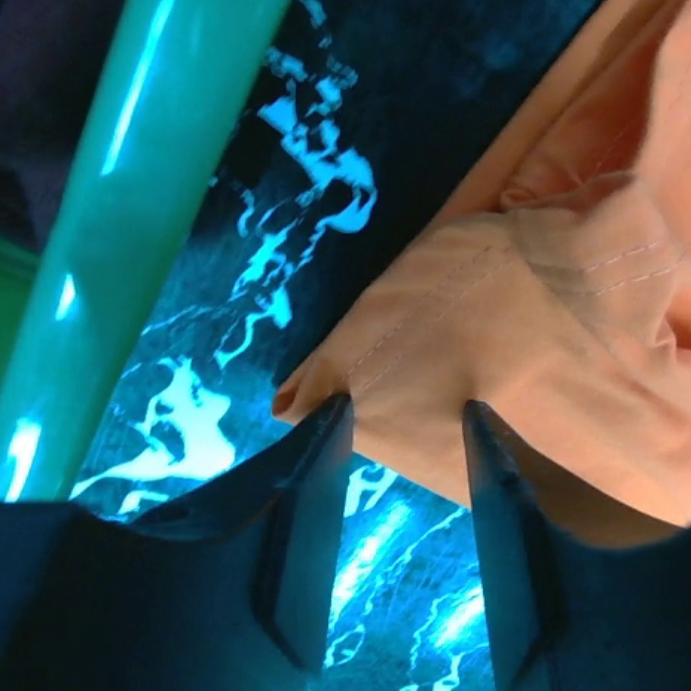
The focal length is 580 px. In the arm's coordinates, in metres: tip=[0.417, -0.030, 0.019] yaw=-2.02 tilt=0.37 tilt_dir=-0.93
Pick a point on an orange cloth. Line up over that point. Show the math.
Orange cloth: at (667, 303)
Where the gripper would land: (406, 413)
Offset right in the image ≈ 0.056 m
Offset up in the image ≈ 0.035 m
Image right, in the arm's axes = (cos(yaw), sin(yaw)) = (cos(-2.02), sin(-2.02)) = (-0.434, -0.901)
Image up, in the arm's axes = (-sin(yaw), cos(yaw)) = (0.901, -0.434)
Move = offset right × image right + offset up × image up = 0.056 × (-0.434, -0.901) + 0.035 × (0.901, -0.434) = (0.007, -0.066) m
New position = tip + move = (0.417, -0.030) + (0.007, -0.066) = (0.424, -0.096) m
Length of the move = √(0.007² + (-0.066)²) = 0.066 m
Lined up before the move (within 0.02 m)? 0.066 ≥ 0.02, so no
